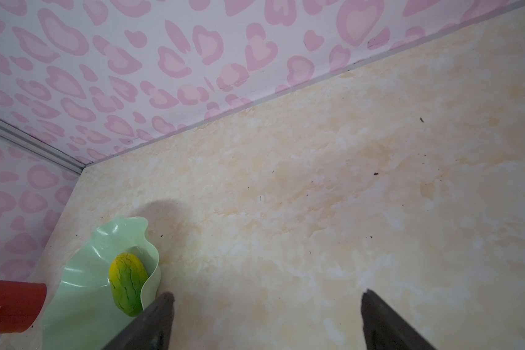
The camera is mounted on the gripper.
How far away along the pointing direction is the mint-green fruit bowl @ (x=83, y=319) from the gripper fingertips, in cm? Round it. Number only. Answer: 15
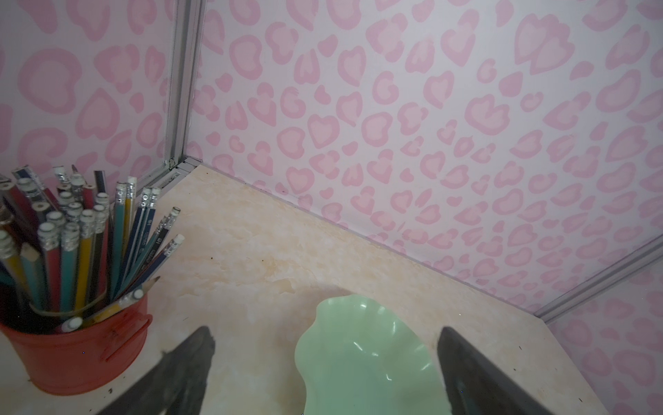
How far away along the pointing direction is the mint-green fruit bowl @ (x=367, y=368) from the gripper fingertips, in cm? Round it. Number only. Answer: 15
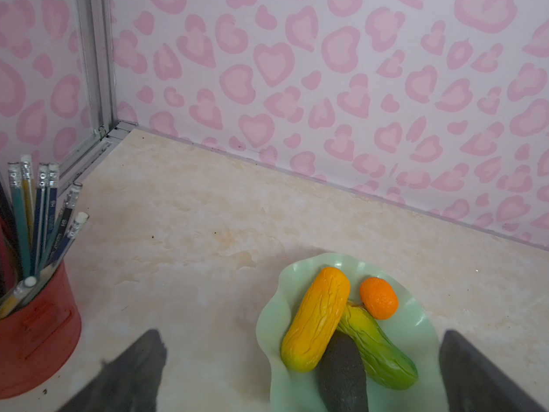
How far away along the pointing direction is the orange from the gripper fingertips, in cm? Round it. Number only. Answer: 20
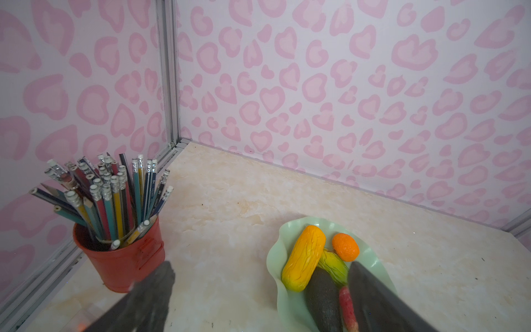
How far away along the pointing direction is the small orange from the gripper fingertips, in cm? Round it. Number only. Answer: 19
